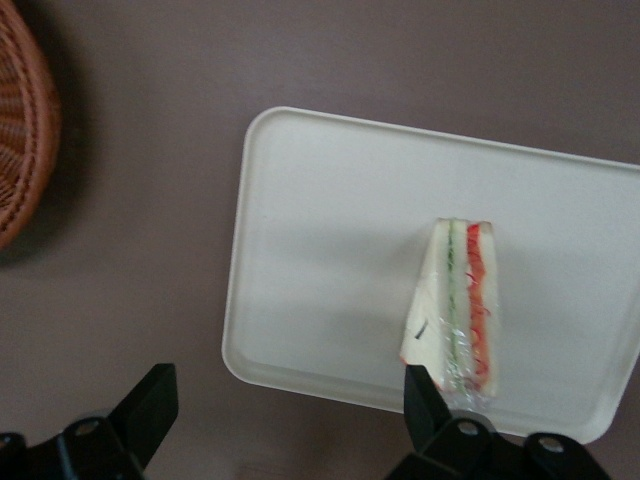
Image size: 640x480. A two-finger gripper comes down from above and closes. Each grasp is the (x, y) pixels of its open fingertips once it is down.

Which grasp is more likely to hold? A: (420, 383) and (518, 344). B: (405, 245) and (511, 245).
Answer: A

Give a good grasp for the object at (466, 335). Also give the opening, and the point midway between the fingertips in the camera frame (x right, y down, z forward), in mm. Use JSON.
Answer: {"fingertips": [[403, 307], [513, 314]], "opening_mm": 89, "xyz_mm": [112, 55, 321]}

